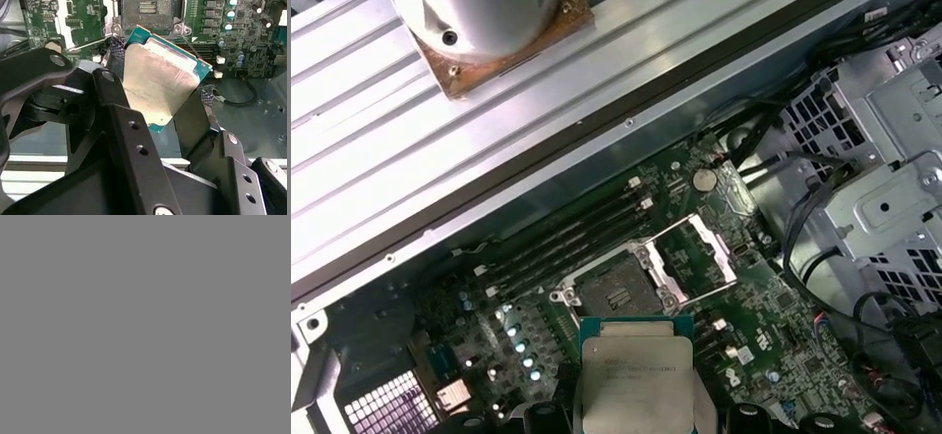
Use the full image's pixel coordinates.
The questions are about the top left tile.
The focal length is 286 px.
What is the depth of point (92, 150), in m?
0.092
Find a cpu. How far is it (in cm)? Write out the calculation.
Pixel: (165, 71)
Edges: (125, 49), (186, 101)
Size in pixels = sqrt((186 - 125)**2 + (101 - 49)**2) = 80 px
Physical size ~ 4.1 cm
Depth = focal length * physical size / size in pixels = 286 * 4.1 / 80 = 14.7 cm
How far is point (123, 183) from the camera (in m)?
0.068
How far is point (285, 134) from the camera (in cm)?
26.6
